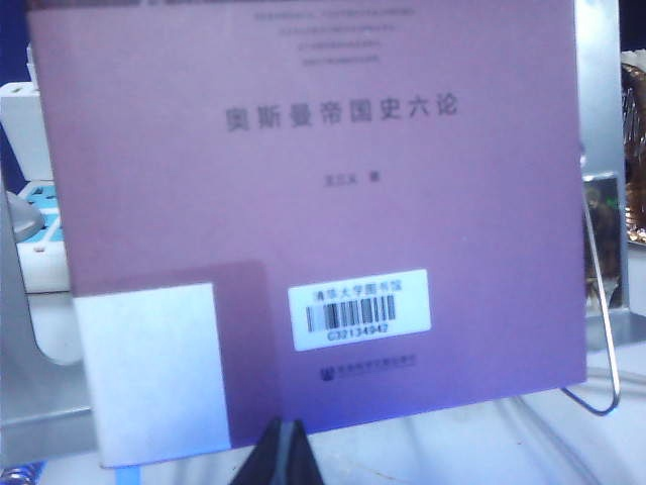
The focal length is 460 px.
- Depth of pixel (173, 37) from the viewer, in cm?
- 11.4 centimetres
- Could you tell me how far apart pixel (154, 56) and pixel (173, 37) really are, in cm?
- 0.6 centimetres
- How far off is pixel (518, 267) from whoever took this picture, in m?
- 0.131 metres
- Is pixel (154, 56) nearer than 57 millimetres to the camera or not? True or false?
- False
